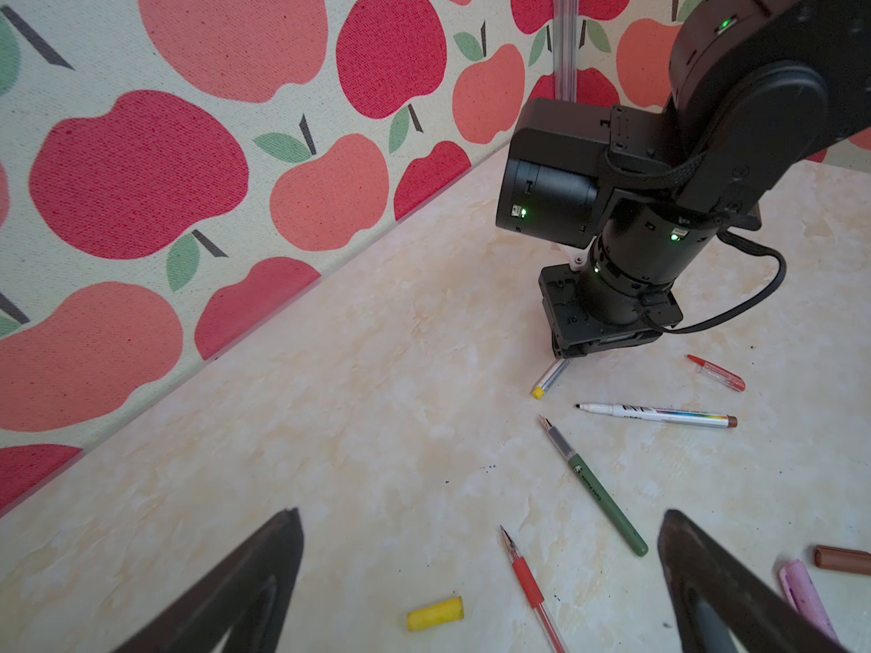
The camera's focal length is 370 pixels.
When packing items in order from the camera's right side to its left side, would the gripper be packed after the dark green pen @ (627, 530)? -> yes
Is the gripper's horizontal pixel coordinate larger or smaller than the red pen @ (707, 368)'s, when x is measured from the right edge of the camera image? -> larger
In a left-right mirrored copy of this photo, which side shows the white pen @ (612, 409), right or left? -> left
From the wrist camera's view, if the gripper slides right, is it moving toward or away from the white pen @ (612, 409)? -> toward
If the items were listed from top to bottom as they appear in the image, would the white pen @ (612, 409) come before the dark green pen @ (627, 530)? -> yes
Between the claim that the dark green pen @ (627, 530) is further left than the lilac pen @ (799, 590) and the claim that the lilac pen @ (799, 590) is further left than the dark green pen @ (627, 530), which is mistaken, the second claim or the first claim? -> the second claim
